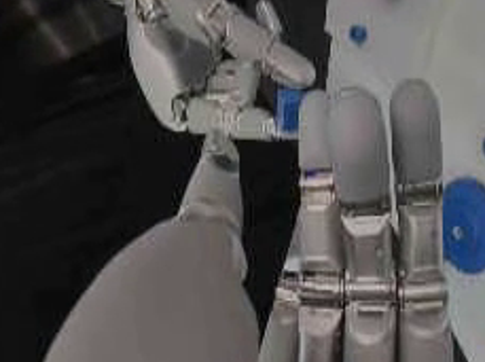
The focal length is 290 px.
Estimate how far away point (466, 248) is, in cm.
17.9
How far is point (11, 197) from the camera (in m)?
1.044
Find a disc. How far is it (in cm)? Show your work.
Position in the image: (475, 229)
Edges: (473, 178), (473, 274)
Span in the image = 274 - 178 = 96 px
Physical span ≈ 5.7 cm
Depth = focal length * physical span / span in the image = 290 * 5.7 / 96 = 17.2 cm
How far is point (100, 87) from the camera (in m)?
1.445
